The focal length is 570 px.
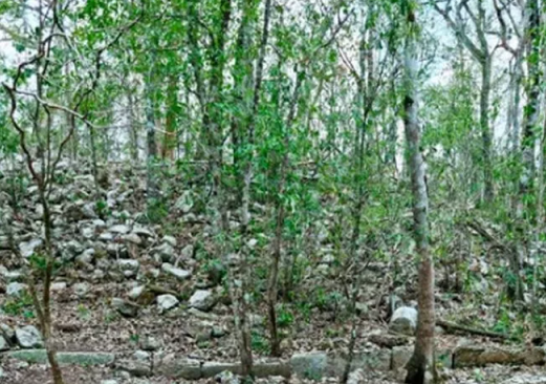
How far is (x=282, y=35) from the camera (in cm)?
475

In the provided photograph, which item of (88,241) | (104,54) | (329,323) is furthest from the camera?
(88,241)

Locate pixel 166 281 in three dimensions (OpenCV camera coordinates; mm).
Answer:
(-1315, 1102, 6957)

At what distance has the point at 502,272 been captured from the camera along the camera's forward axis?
6962 mm

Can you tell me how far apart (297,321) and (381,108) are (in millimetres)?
2553

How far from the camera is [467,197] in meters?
7.99

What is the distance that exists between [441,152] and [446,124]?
0.49 meters

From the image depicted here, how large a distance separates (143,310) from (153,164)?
195 cm

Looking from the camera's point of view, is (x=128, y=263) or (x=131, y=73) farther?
(x=128, y=263)

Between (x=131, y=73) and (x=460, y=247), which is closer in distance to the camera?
(x=131, y=73)

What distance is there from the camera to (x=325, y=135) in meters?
5.22

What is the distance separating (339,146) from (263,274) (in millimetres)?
1694

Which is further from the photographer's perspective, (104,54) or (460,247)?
(460,247)

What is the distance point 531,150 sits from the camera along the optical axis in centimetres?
661

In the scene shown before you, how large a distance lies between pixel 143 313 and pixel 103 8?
11.4ft

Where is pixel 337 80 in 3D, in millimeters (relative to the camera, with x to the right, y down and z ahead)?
(557, -958, 5000)

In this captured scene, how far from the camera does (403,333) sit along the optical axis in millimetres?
5962

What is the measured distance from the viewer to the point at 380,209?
507cm

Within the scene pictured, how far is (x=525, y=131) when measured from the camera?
6754 millimetres

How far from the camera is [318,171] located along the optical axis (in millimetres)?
5147

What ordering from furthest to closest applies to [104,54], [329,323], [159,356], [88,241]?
[88,241]
[329,323]
[159,356]
[104,54]

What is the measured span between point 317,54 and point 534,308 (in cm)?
355

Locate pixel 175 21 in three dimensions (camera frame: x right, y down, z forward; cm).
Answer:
(-74, -129, 440)
